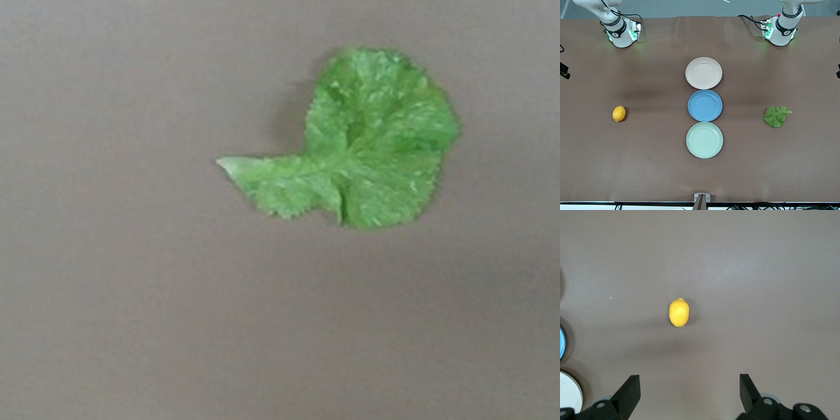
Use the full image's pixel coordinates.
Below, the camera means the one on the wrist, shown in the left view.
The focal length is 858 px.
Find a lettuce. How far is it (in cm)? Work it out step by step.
Pixel: (358, 140)
Endpoints: (285, 218), (436, 82)
Apparent span = √((436 − 285)² + (218 − 82)²) = 203 px
Physical span ≈ 14.6 cm
Distance from the camera = focal length × physical span ÷ apparent span = 858 × 14.6 ÷ 203 = 61.7 cm
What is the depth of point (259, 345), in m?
0.647
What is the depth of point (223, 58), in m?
0.617
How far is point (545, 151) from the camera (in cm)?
62.7
